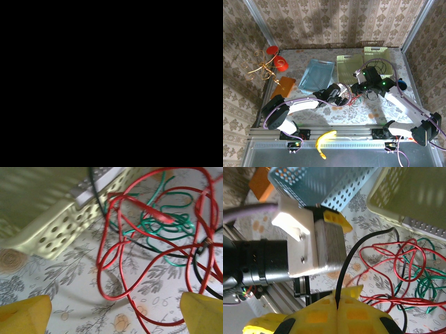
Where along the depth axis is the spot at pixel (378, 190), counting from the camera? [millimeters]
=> approximately 221 mm
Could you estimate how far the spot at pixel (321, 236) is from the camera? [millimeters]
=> approximately 108 mm
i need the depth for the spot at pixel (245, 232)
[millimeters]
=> approximately 517 mm
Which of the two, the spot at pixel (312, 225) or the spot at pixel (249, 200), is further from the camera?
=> the spot at pixel (249, 200)
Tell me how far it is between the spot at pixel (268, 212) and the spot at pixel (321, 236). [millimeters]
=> approximately 435 mm
